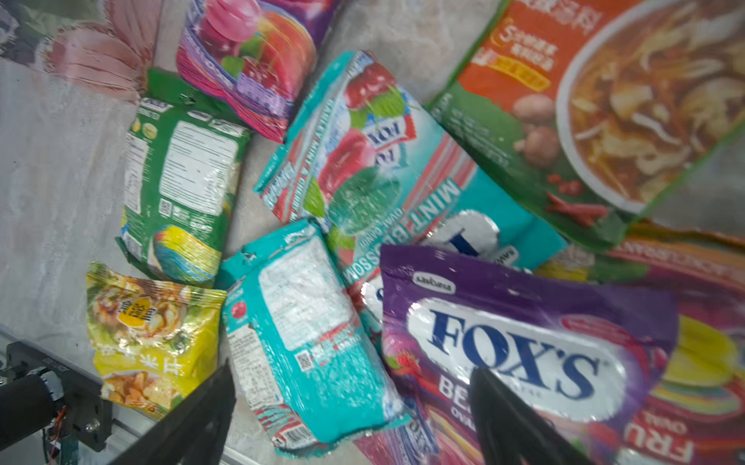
To widen the gap between the purple pack at <524, 342> and the teal packet at <307, 329> by moving only the teal packet at <307, 329>, should it be shoved right or left in the image?
a: right b: left
b
Imagine a barrier running down the right edge of the frame. Which would be nearer to it sideways, the yellow pack at <148, 334> or the teal packet at <307, 329>?
a: the yellow pack b: the teal packet
b
If the arm slides the purple pack at <524, 342> to the left in the image, does that move it away from or toward the yellow pack at <148, 334>?
a: toward b: away from
a
